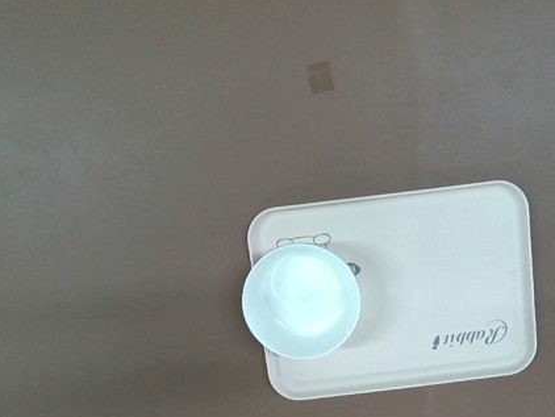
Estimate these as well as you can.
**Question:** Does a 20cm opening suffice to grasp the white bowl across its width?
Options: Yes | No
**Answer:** Yes

